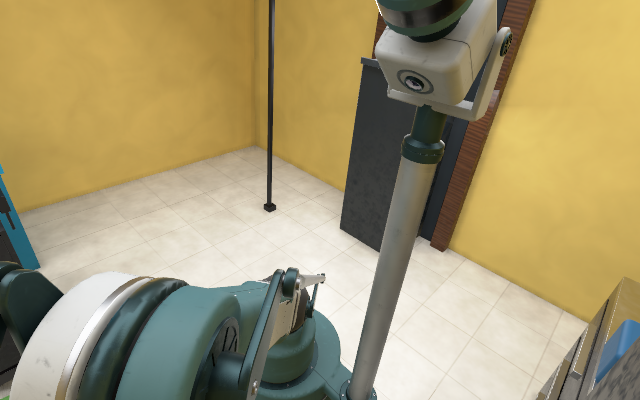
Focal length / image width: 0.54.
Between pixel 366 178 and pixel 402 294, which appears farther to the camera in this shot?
pixel 366 178

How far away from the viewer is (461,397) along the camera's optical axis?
1.852 m

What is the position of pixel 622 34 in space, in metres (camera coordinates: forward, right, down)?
(1.786, 1.520, -0.832)

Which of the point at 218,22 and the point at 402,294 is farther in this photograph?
the point at 218,22

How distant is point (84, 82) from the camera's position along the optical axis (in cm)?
276.3

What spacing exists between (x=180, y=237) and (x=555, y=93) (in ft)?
8.826

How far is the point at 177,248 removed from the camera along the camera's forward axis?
2631 millimetres

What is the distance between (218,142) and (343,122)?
1493 mm

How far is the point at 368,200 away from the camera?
8.761ft

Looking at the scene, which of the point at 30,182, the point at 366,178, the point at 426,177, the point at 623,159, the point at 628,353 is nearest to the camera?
the point at 426,177

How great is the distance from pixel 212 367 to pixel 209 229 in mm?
2742

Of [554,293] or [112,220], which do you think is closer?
[554,293]

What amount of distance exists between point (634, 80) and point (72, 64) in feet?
11.743

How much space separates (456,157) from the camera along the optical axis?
8.412 feet

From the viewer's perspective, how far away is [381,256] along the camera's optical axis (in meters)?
0.607

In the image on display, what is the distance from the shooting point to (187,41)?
10.514 ft

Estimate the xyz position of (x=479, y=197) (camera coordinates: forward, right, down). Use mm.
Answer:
(2587, 1161, -18)

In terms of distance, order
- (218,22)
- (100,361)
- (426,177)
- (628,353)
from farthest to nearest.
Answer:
(218,22), (628,353), (426,177), (100,361)

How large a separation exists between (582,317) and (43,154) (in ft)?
13.400

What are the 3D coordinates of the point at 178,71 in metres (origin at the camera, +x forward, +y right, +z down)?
(3.260, -1.297, -1.178)

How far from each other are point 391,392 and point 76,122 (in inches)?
117.82

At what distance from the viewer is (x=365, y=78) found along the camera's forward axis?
2.329 meters

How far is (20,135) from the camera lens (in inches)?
102.82
